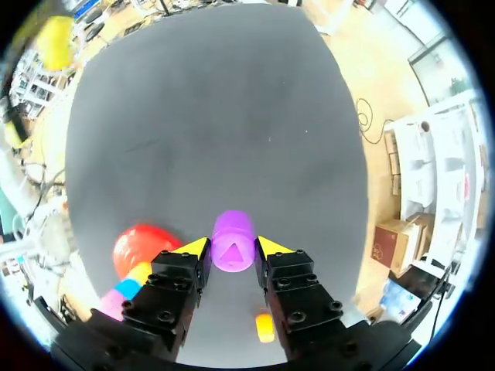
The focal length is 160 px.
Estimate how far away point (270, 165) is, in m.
0.227
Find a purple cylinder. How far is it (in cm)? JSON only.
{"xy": [233, 237], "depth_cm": 11.7}
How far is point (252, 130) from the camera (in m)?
0.226
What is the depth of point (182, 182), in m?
0.232
